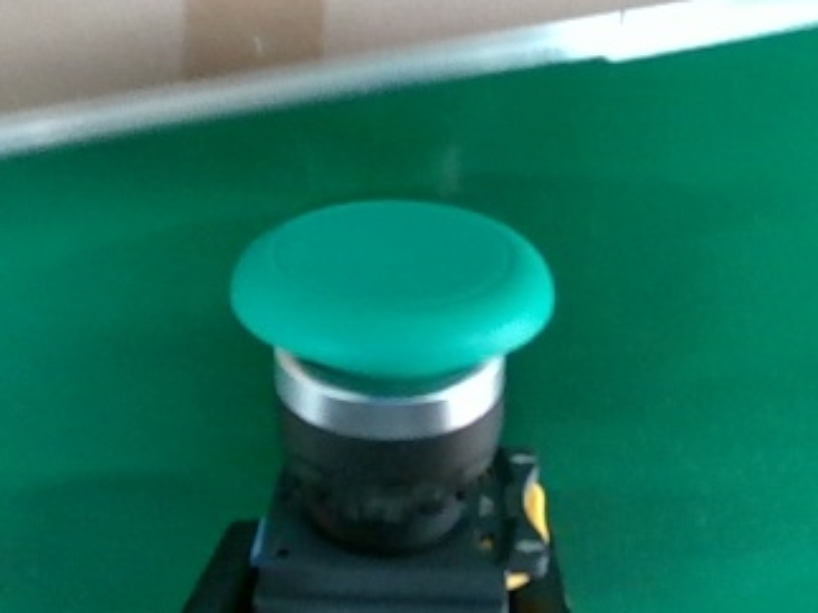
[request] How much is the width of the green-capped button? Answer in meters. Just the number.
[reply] 0.042
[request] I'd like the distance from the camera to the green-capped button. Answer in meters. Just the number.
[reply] 0.126
